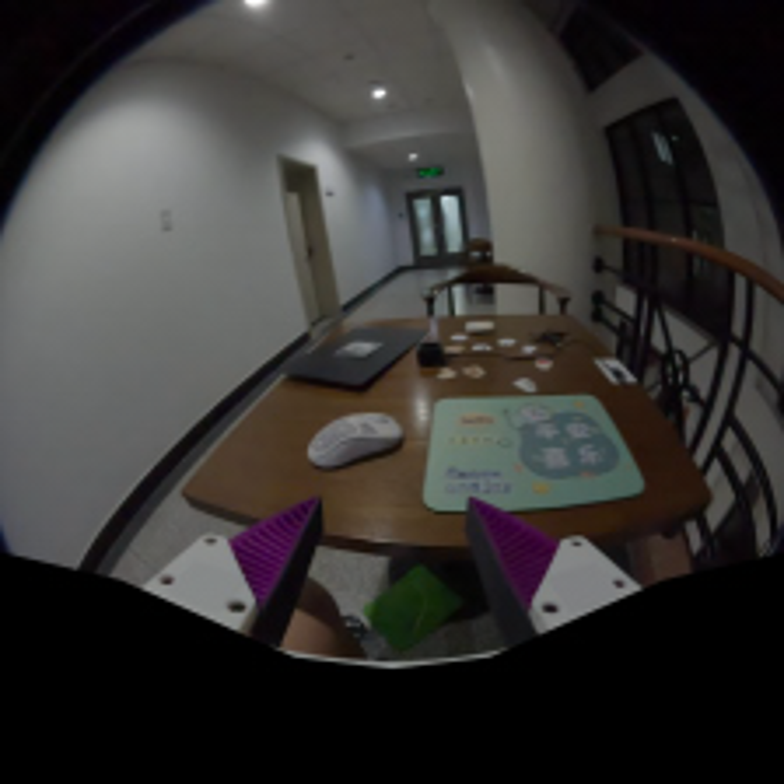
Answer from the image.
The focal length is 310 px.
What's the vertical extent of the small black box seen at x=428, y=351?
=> 31 mm
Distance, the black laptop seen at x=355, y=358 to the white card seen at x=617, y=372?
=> 531 mm
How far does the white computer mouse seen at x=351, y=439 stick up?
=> 33 mm
